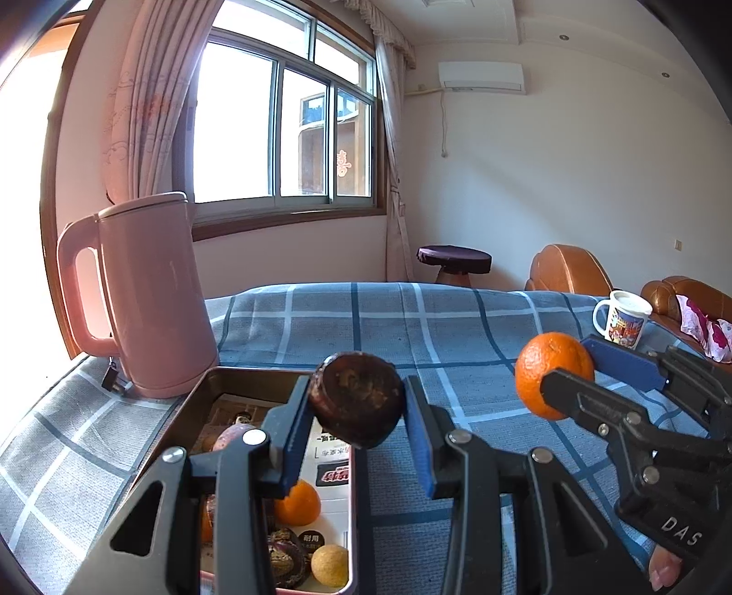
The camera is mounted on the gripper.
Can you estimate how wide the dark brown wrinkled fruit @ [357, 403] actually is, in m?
0.038m.
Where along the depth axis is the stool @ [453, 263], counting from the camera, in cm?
198.0cm.
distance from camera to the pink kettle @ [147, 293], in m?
0.239m.
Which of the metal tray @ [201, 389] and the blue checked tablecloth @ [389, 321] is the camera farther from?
The blue checked tablecloth.
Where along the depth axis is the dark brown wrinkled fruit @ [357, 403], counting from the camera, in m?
0.100m.
